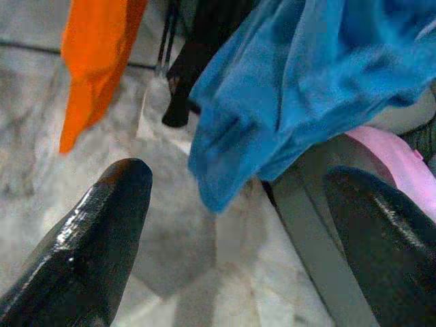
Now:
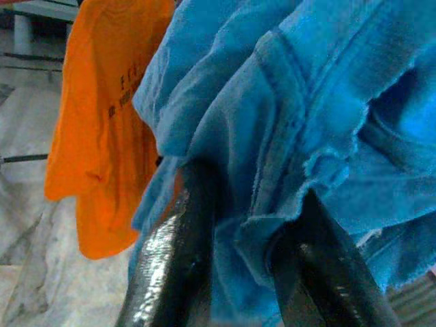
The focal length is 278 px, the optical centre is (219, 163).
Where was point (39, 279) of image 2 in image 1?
[24, 171]
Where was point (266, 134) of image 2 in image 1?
moved
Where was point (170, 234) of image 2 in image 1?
moved
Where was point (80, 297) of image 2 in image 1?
[64, 194]
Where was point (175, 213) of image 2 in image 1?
on the gripper
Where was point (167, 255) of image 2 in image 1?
moved
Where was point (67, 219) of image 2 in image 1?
[57, 120]
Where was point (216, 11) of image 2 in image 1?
out of view
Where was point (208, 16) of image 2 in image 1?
out of view
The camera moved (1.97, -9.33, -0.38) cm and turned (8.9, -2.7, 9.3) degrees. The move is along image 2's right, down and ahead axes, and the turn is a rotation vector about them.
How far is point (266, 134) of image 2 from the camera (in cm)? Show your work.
Same point in image 1: it moved, so can't triangulate
Depth ≈ 7.1 cm
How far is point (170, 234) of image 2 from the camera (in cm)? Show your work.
Same point in image 1: it moved, so can't triangulate
Depth ≈ 6.0 cm
